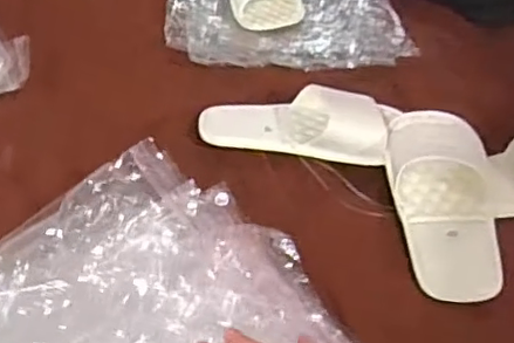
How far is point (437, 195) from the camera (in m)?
0.670
